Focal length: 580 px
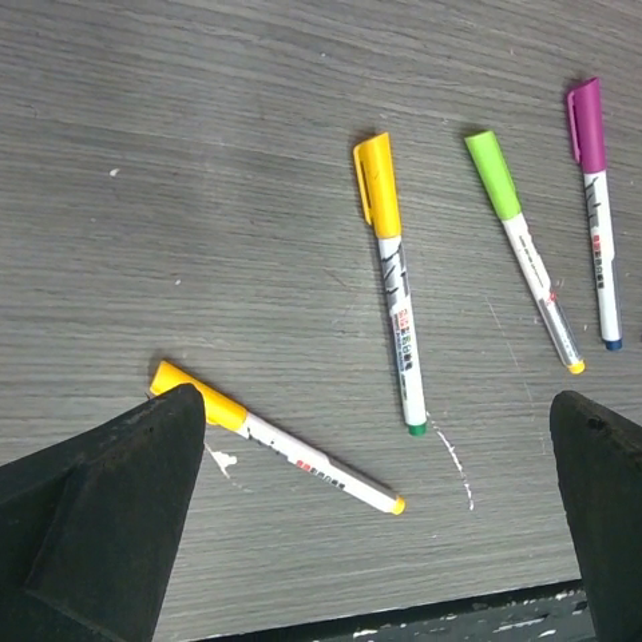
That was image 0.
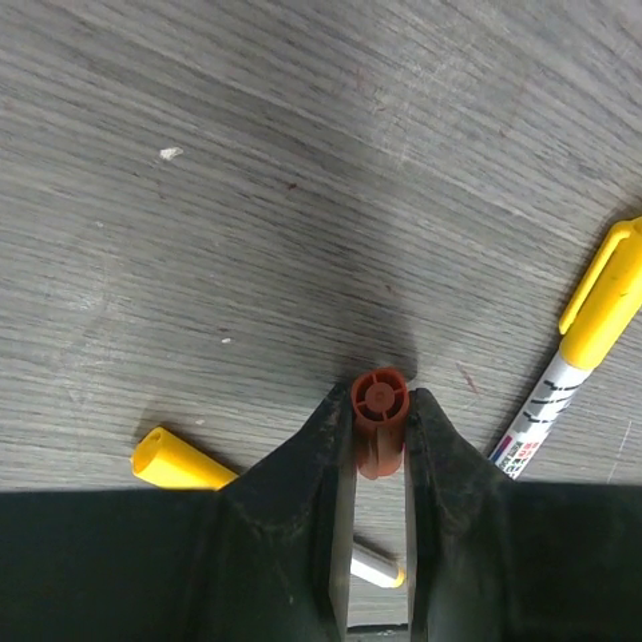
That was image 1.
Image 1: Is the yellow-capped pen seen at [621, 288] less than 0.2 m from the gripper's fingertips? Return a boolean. True
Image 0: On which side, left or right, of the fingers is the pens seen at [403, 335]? Right, that's it.
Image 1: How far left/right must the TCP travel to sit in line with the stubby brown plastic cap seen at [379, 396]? It's 0.001 m right.
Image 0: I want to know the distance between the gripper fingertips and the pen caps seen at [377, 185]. I'd put it at 0.111 m.
